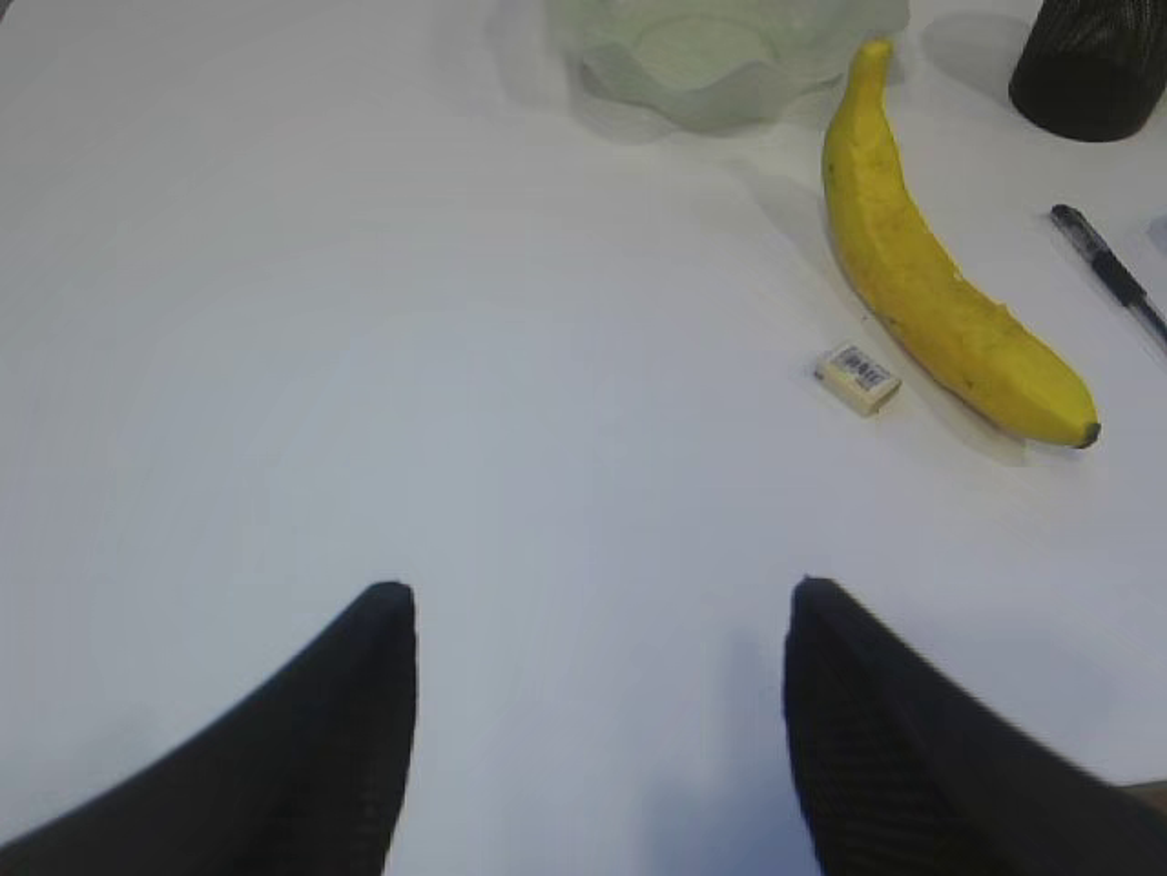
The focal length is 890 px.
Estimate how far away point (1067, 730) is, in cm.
32.8
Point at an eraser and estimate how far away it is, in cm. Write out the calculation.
Location: (848, 373)
Endpoints: (826, 354), (886, 402)
Apparent size = sqrt((886 - 826)^2 + (402 - 354)^2) = 77 px
Real size ≈ 3.4 cm
Distance = focal length * real size / apparent size = 890 * 3.4 / 77 = 39.3 cm
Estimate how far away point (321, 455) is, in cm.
40.1
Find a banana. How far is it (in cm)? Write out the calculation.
Location: (958, 333)
Endpoints: (840, 109), (1027, 437)
Apparent size = sqrt((1027 - 840)^2 + (437 - 109)^2) = 378 px
Real size ≈ 17.6 cm
Distance = focal length * real size / apparent size = 890 * 17.6 / 378 = 41.4 cm
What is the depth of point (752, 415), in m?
0.410
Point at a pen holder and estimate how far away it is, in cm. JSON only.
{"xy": [1091, 68], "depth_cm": 49.1}
